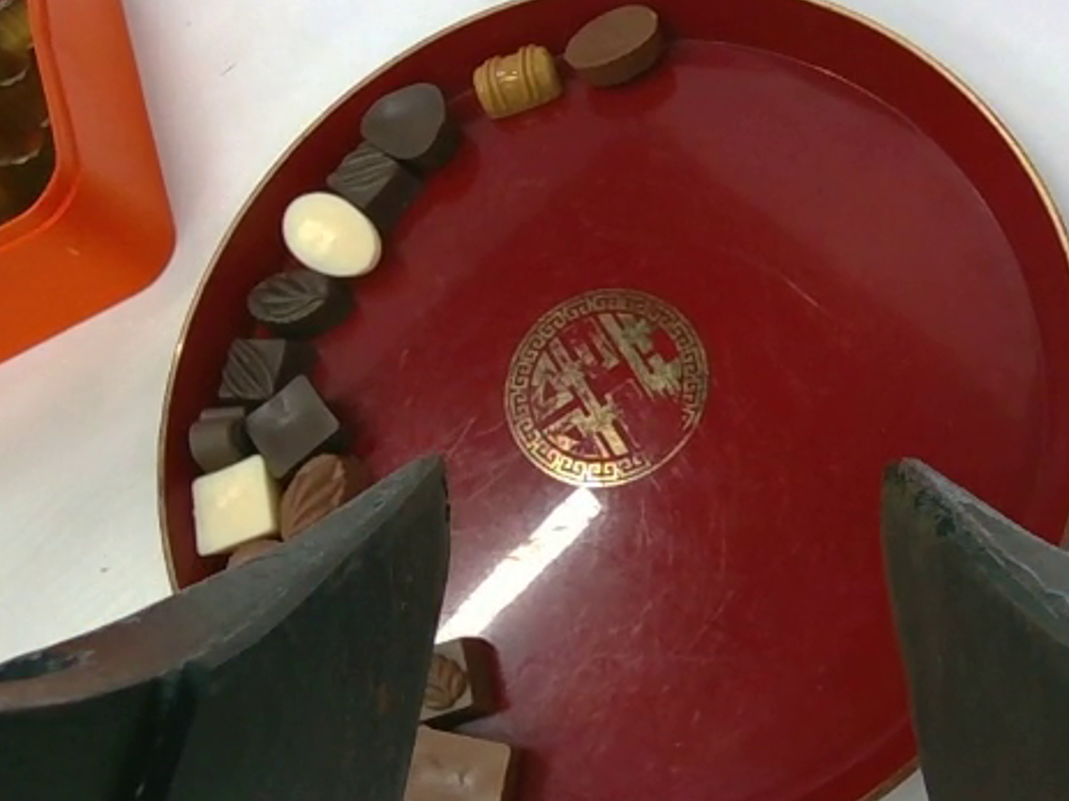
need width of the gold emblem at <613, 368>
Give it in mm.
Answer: About 69 millimeters.
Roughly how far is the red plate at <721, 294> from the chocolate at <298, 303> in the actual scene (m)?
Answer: Close to 0.151 meters.
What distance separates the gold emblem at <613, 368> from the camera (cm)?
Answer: Approximately 33.5 centimeters.
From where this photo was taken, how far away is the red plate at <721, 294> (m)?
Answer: Around 0.336 meters.
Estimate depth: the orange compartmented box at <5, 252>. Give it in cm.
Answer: It's roughly 34.7 centimeters from the lens.
